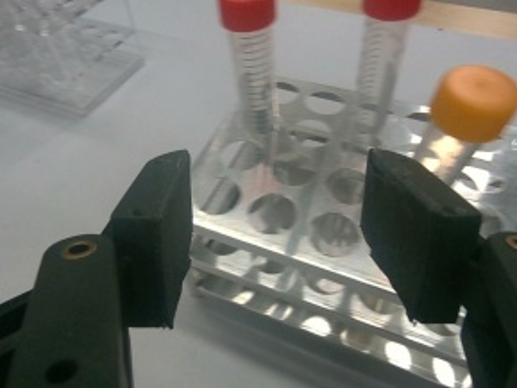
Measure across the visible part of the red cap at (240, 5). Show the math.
Actual size ≈ 1.9 cm
Opposite edges: (220, 5), (274, 5)
Apparent size = 274 - 220 = 54 px
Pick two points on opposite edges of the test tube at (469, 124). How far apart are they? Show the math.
Actual size ≈ 1.9 cm
Opposite edges: (432, 97), (492, 140)
Apparent size = √((492 - 432)² + (140 - 97)²) = 74 px
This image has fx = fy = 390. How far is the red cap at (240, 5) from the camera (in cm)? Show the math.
Distance = focal length × actual size / apparent size = 390 × 1.9 / 54 = 13.7 cm
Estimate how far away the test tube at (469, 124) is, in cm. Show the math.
Distance = focal length × actual size / apparent size = 390 × 1.9 / 74 = 10.0 cm
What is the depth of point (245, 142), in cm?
17.3
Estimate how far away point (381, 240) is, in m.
0.095
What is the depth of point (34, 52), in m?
0.284
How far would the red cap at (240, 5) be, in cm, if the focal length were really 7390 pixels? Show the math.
Distance = focal length × actual size / apparent size = 7390 × 1.9 / 54 = 260.0 cm
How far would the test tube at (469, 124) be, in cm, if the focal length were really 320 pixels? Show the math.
Distance = focal length × actual size / apparent size = 320 × 1.9 / 74 = 8.2 cm
